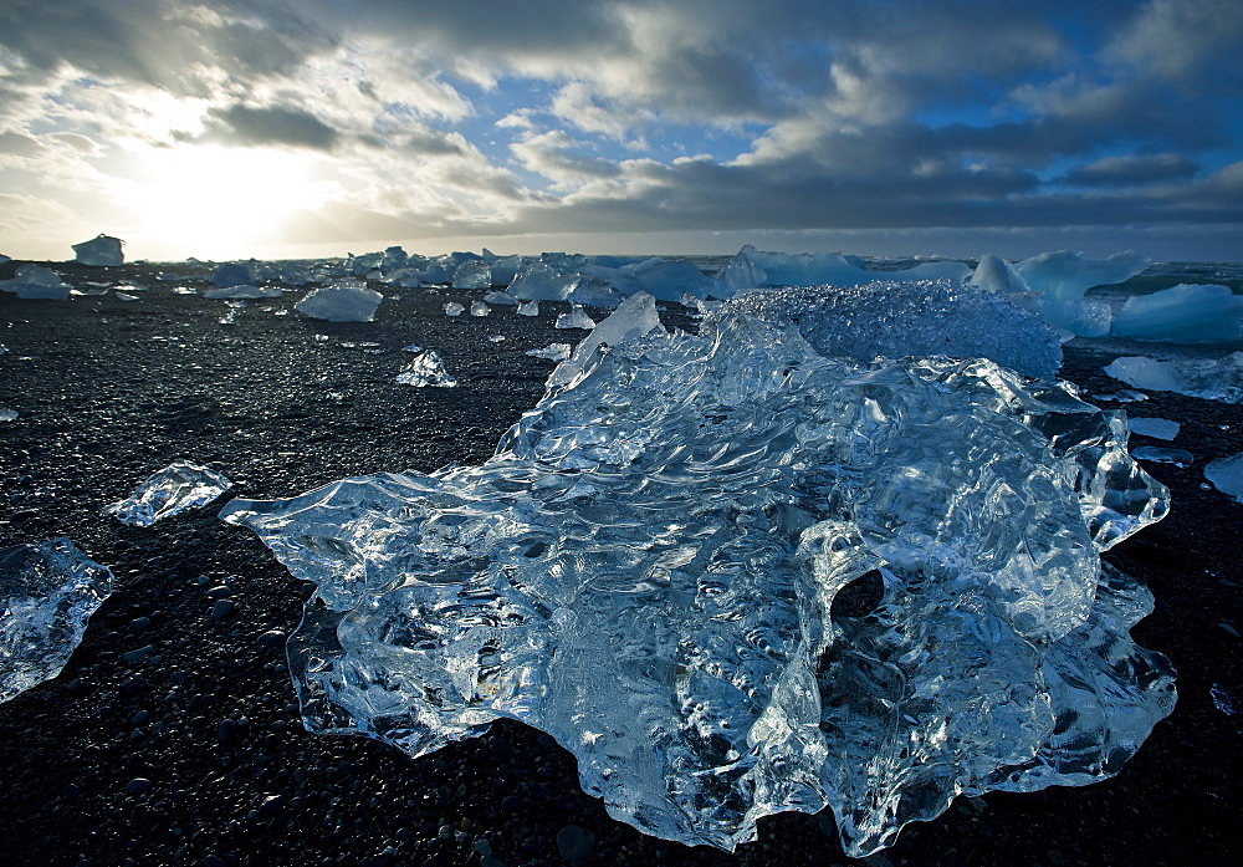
<question>Compare the depth of the small ice fragment at pixel (x=169, y=494) and the clear ice chunk at pixel (x=743, y=586). Which is farther? Tell me briefly.</question>
<answer>The small ice fragment is the more distant one.</answer>
<question>So how far is the small ice fragment at pixel (x=169, y=494) from the clear ice chunk at pixel (x=743, y=586)? Tell me briefly.</question>
<answer>Somewhere around 716 mm.</answer>
<question>What's the distance to the surface at (x=729, y=565) from the camera position? Tell me briefly.</question>
<answer>636 mm, roughly.</answer>
<question>Estimate, in the real 3D scene, the distance from the surface at (x=535, y=690) to the surface at (x=523, y=715). Tell me briefly.</question>
<answer>My estimate is 20 mm.</answer>
